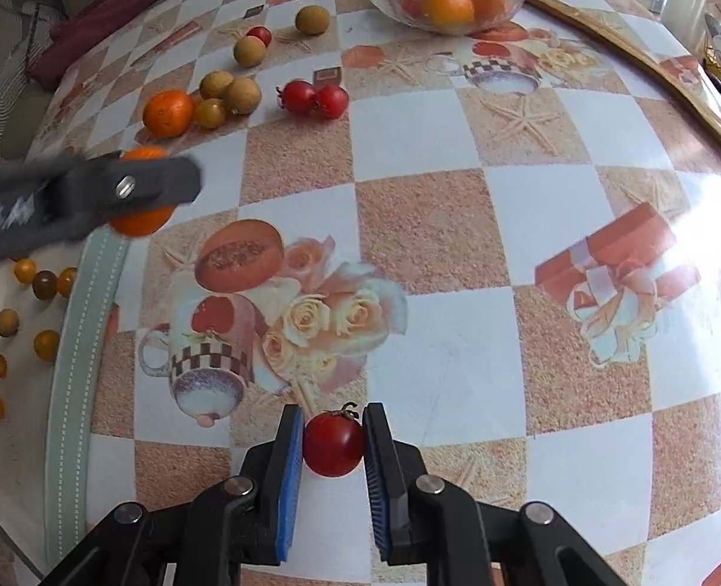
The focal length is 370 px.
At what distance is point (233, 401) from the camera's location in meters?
0.156

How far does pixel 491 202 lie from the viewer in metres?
0.163

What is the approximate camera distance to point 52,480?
12.7cm

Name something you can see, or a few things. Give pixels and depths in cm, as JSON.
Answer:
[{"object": "small red cherry tomato", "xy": [334, 445], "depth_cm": 10.5}]

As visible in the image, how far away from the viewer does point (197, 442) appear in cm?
15.3

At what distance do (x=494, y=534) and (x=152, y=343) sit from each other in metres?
0.184

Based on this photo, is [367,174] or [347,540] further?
[367,174]

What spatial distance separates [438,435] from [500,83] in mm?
200

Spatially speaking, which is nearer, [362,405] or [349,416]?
[349,416]

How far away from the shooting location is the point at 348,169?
0.602 ft

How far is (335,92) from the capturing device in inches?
7.27

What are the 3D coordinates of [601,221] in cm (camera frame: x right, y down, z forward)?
(11.9, -3.7, 14.9)

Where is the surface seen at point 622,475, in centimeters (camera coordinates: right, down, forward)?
(11.6, 7.4, 11.3)

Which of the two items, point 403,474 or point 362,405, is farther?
point 362,405

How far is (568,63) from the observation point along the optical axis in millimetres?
184

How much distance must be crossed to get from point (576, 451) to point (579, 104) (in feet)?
0.631

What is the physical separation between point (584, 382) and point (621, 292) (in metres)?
0.046

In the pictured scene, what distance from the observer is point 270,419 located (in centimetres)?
15.1
